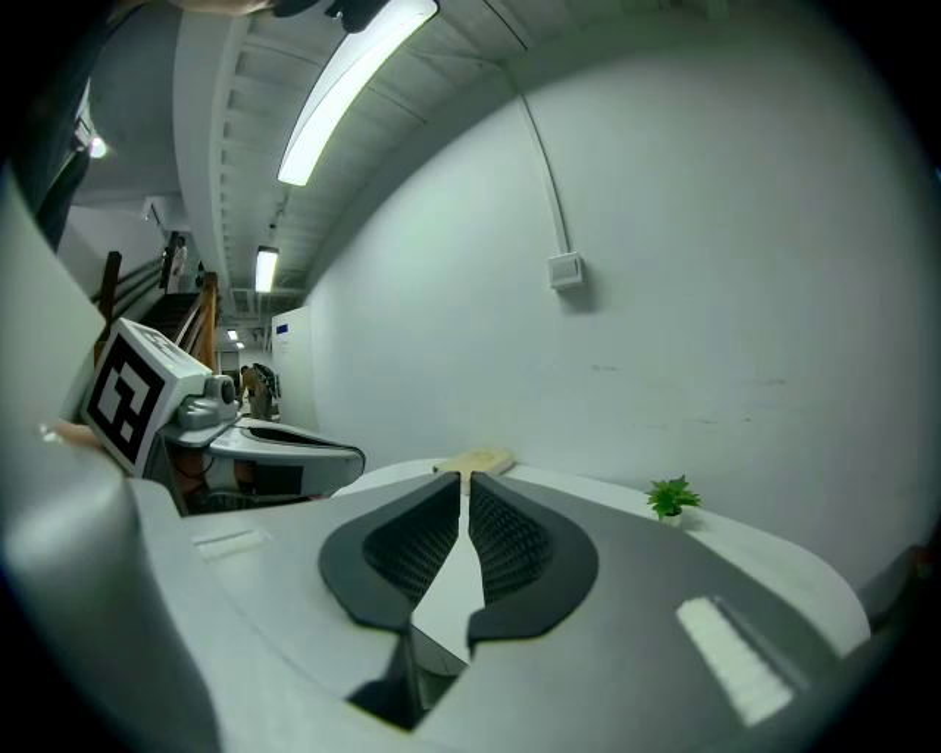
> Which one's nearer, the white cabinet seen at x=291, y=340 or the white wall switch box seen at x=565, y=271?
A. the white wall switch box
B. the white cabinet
A
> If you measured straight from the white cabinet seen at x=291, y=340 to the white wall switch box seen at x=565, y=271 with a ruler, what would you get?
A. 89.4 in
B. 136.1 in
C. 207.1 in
B
